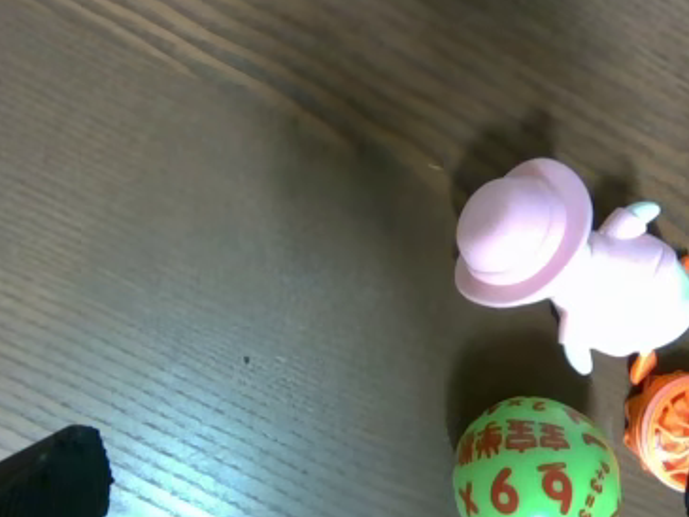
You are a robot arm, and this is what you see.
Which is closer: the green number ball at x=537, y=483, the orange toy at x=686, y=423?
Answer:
green number ball
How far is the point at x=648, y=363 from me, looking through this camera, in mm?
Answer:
279
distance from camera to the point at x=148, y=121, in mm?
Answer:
270
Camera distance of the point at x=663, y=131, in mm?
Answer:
287
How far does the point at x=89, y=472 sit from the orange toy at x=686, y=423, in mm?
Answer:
254
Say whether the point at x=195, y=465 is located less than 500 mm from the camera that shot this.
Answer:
Yes
